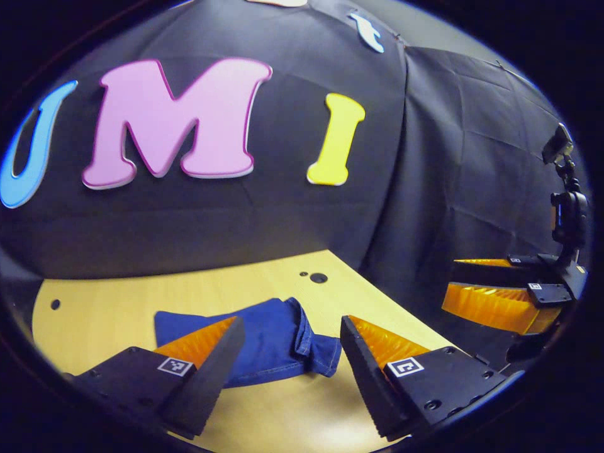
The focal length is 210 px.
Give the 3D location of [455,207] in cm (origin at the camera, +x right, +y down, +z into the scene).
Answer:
(61.2, -9.0, 63.0)

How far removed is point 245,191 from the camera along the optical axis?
414 mm

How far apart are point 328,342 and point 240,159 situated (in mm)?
435

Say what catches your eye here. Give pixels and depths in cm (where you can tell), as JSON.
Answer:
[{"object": "blue jeans", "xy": [268, 336], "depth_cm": 33.8}, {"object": "light wooden table", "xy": [106, 308]}]

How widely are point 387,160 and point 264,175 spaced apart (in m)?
0.442

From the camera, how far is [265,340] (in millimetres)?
327

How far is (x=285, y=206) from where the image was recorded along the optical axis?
0.499m

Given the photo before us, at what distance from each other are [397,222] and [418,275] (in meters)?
0.294

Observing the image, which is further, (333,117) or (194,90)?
(333,117)

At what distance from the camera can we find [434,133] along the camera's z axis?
0.588 meters

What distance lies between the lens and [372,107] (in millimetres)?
464

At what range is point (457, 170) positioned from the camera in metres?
0.587

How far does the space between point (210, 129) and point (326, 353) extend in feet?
1.651

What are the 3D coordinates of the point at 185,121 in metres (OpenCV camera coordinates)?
(-0.196, -0.205, 0.257)

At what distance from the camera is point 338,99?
0.396 m

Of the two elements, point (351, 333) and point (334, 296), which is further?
point (334, 296)

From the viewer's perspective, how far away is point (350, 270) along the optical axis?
0.639m

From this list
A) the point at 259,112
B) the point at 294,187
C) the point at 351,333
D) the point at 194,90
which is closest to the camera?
the point at 351,333
